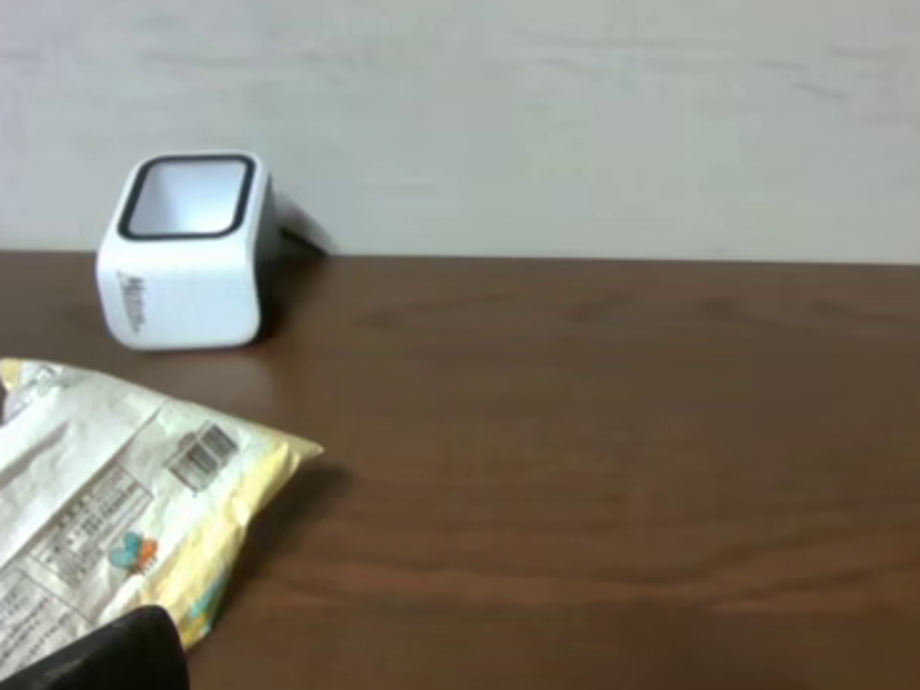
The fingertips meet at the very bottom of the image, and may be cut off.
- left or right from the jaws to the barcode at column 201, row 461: Left.
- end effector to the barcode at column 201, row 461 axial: 18 centimetres.
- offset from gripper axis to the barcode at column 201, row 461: Left: 14 centimetres and down: 8 centimetres.
